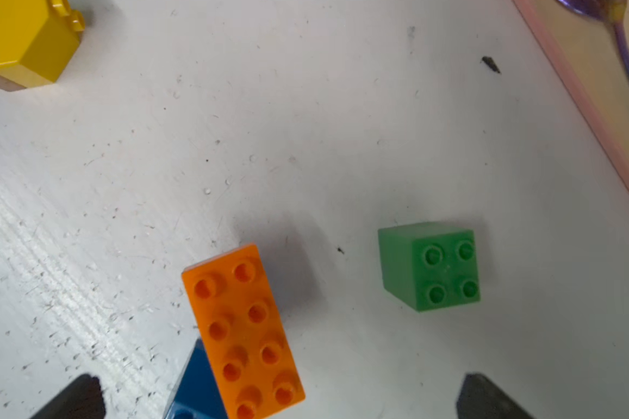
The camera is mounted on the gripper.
> Would the test x < width / 2 evaluate to true for the green square brick at column 429, row 266?
No.
> A person facing the same way as the camera: which side of the small blue brick at column 197, row 418 is the green square brick at column 429, row 266 on for them, left or right?
Right.
